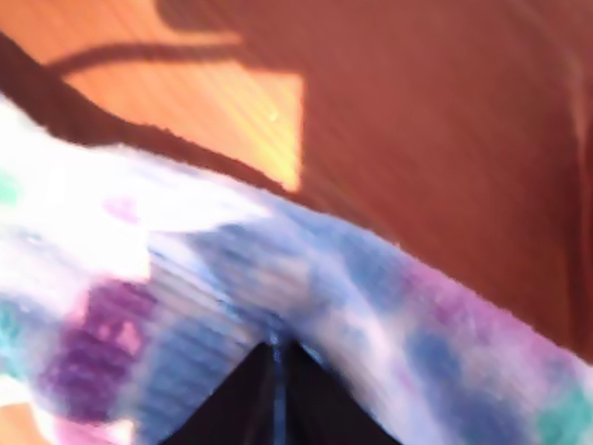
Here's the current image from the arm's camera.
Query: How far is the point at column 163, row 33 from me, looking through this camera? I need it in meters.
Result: About 0.140 m.
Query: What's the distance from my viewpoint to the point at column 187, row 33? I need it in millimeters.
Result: About 139 mm.
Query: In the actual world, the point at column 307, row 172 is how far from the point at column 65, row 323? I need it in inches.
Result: About 2.2 in.
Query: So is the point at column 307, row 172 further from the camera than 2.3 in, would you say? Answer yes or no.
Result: Yes.
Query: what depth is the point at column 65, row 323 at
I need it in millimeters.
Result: About 133 mm.
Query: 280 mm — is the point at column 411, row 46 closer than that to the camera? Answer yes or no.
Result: Yes.
